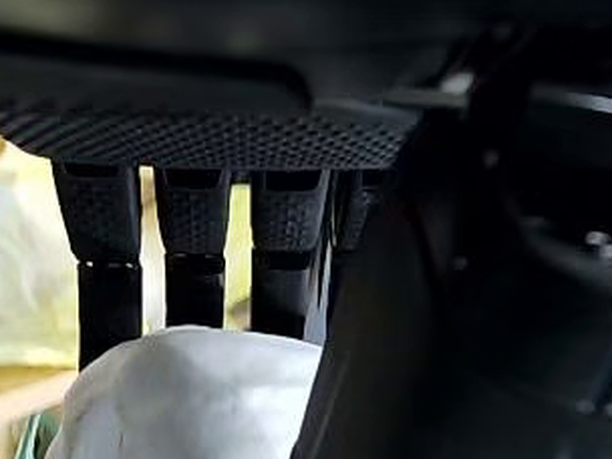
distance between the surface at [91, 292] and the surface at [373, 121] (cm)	9
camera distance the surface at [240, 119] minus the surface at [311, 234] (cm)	-7
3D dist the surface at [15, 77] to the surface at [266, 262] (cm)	10
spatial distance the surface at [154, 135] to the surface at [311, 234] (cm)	6
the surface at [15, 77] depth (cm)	6
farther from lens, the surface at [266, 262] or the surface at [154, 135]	surface at [266, 262]
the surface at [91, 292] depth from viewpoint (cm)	14
